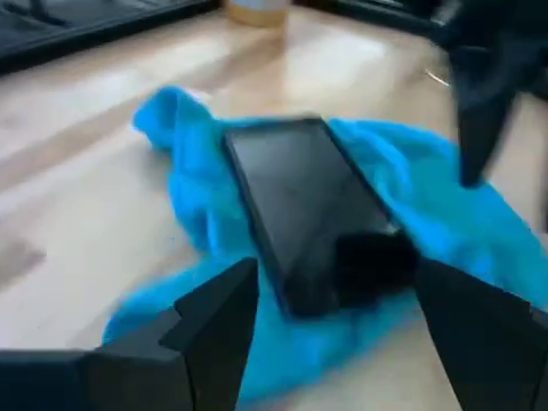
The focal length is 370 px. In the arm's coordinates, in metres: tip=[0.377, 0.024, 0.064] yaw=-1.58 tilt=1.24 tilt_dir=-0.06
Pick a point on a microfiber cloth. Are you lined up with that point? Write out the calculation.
Microfiber cloth: at (321, 344)
Where the gripper would land if lowered vertically: (304, 383)
Error right in the picture ≈ 0.006 m
Error up in the picture ≈ 0.014 m
Picture right, in the arm's axes = (cos(yaw), sin(yaw)) = (cos(-1.58), sin(-1.58)) = (-0.009, -1.000)
Picture up, in the arm's axes = (-sin(yaw), cos(yaw)) = (1.000, -0.009)
Move = error right × picture right + error up × picture up = 0.006 × (-0.009, -1.000) + 0.014 × (1.000, -0.009) = (0.014, -0.006) m
Target = tip + move = (0.377, 0.024) + (0.014, -0.006) = (0.391, 0.018) m
Distance to move = √(0.014² + (-0.006)²) = 0.015 m
Lined up (within 0.02 m)? 0.015 < 0.02, so yes
